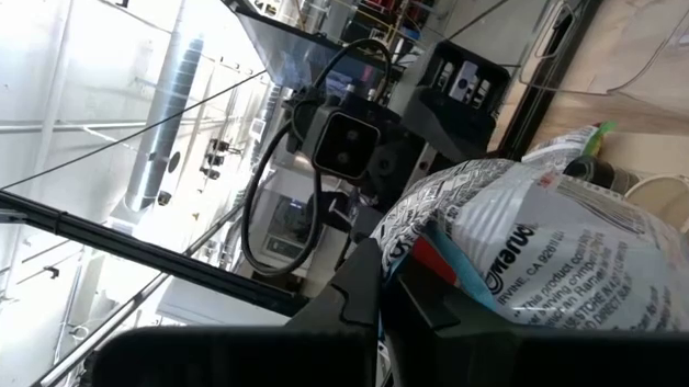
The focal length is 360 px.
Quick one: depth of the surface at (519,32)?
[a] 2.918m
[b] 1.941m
a

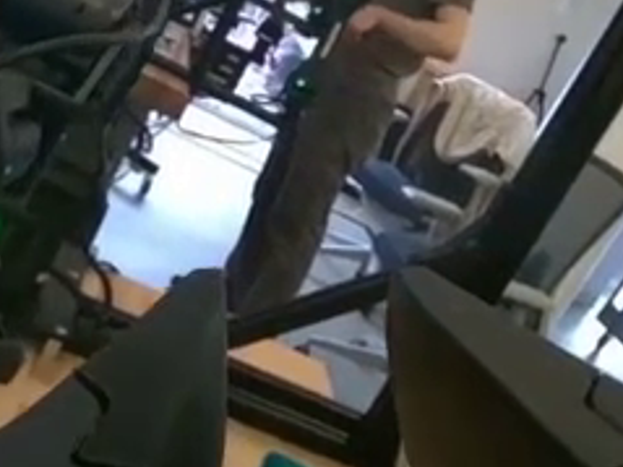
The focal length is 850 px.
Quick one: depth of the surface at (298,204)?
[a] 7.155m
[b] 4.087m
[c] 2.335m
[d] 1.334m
c

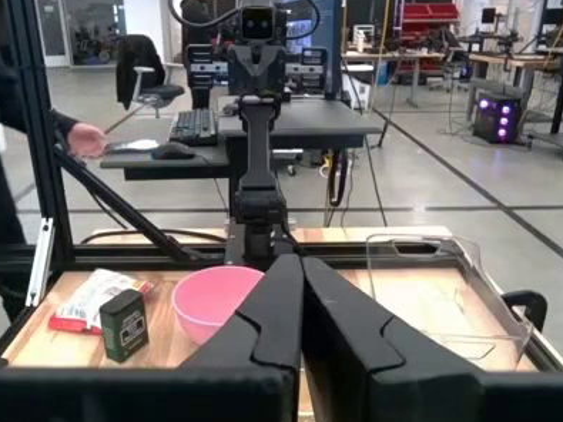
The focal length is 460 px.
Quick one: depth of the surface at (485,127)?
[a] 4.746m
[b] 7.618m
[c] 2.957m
a

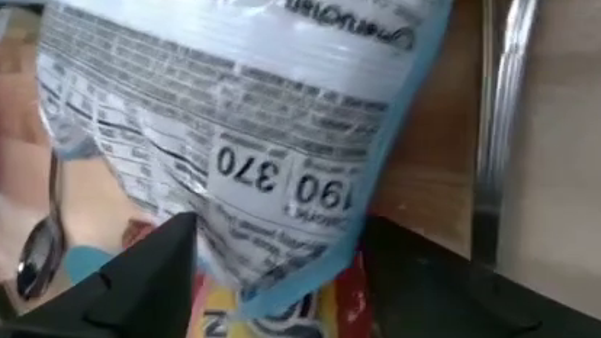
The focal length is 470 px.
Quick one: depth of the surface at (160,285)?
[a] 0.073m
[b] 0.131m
a

